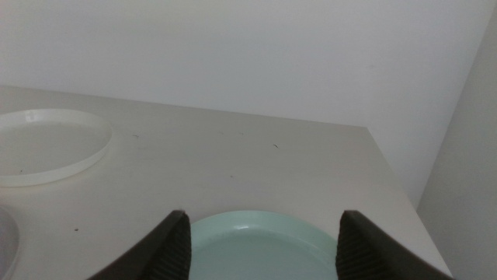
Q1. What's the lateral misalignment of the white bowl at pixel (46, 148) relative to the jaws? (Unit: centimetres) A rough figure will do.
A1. left 28

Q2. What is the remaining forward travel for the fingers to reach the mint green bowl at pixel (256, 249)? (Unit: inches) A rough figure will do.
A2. 7

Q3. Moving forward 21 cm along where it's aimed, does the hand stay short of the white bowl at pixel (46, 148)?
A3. Yes.

